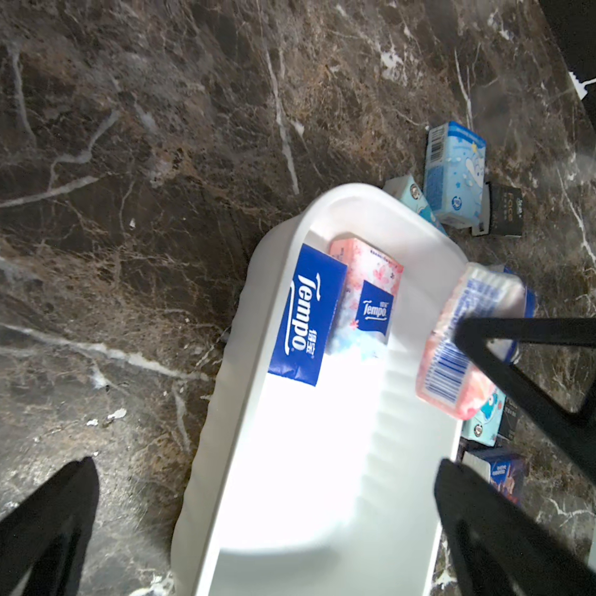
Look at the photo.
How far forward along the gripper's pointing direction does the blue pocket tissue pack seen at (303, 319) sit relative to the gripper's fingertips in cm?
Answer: 9.9
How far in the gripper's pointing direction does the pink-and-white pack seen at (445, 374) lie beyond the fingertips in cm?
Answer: 7.4
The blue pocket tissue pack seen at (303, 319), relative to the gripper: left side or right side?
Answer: right
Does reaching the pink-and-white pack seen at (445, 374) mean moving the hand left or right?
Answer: right
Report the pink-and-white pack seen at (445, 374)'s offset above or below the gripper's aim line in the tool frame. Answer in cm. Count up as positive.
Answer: -2.7
